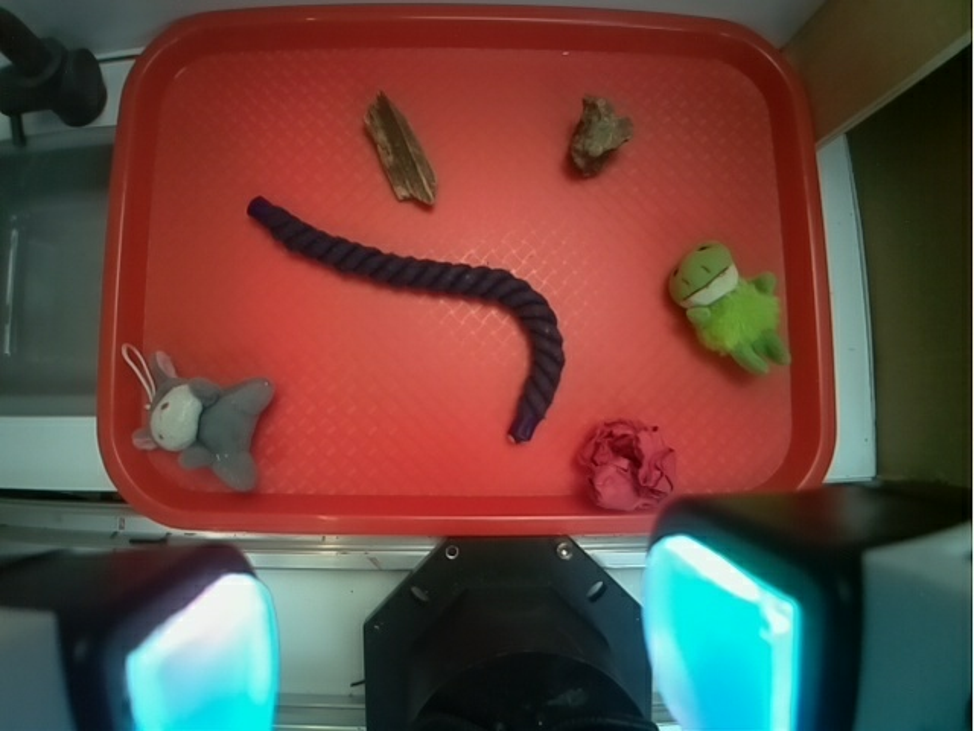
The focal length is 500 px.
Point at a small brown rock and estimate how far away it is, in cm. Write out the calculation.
Pixel: (601, 134)
Edge pixels: (589, 175), (611, 104)
Size in pixels = sqrt((611 - 589)^2 + (175 - 104)^2) = 74 px
True size ≈ 3.8 cm
Depth = focal length * true size / size in pixels = 500 * 3.8 / 74 = 25.7 cm
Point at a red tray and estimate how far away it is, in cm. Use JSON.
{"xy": [457, 517], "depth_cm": 26.0}
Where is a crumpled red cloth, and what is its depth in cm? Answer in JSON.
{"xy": [627, 465], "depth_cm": 26.3}
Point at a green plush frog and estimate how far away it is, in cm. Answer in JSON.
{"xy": [729, 308], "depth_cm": 26.7}
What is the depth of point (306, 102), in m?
0.291
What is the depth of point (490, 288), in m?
0.275
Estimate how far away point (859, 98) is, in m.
0.247
